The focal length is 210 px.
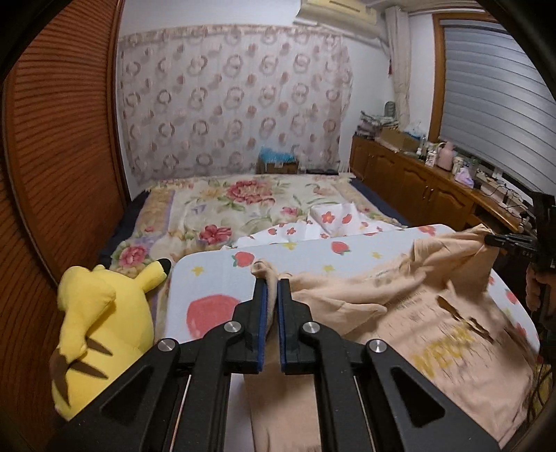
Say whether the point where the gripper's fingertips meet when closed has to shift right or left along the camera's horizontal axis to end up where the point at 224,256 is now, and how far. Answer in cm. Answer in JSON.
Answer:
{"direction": "left", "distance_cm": 7.4}

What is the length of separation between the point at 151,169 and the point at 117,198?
1035mm

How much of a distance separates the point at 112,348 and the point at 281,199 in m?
1.007

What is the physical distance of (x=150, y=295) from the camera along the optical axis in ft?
1.641

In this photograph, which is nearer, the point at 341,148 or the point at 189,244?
the point at 189,244

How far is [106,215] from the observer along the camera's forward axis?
30.88 inches

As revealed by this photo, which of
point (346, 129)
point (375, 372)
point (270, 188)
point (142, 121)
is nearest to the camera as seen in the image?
point (375, 372)

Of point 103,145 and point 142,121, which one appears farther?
point 142,121

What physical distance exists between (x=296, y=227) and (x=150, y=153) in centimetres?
169.7

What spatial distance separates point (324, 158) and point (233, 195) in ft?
4.416

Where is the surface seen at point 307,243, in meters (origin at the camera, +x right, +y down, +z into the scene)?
(0.060, 0.017, 0.362)

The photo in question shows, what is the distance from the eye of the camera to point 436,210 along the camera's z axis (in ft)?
3.935

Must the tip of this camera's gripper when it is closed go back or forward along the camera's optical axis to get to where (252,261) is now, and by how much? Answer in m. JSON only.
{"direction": "forward", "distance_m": 0.193}

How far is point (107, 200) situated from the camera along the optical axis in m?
0.797

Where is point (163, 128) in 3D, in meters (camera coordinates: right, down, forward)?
(-0.988, -0.956, 1.607)

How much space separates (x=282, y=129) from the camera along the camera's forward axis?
1.883 meters

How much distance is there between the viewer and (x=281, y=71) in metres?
1.555

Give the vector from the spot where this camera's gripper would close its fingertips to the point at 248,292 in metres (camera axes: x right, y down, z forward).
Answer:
(-0.030, 0.043, 0.143)

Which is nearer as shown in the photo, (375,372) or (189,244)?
(375,372)

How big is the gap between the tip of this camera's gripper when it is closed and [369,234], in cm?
33.0

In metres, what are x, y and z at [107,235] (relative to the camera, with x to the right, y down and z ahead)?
(-0.757, 0.007, 0.781)

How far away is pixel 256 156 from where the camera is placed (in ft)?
6.494

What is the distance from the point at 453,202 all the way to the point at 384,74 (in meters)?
1.688

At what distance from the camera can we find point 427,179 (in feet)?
4.109

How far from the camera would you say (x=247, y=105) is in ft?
5.554

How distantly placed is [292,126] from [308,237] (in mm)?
1522

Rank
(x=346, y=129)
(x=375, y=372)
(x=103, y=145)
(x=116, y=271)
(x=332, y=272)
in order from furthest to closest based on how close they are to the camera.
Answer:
(x=346, y=129) → (x=103, y=145) → (x=116, y=271) → (x=332, y=272) → (x=375, y=372)
